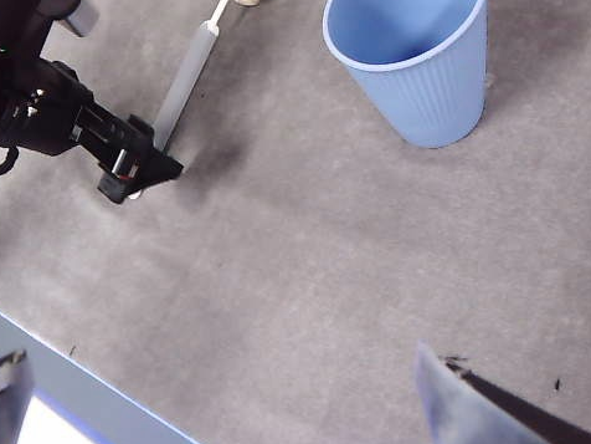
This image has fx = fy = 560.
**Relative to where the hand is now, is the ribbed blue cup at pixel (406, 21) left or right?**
right

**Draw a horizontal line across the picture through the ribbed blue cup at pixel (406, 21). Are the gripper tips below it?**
yes

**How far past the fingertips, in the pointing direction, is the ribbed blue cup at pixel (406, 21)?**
27.1 centimeters

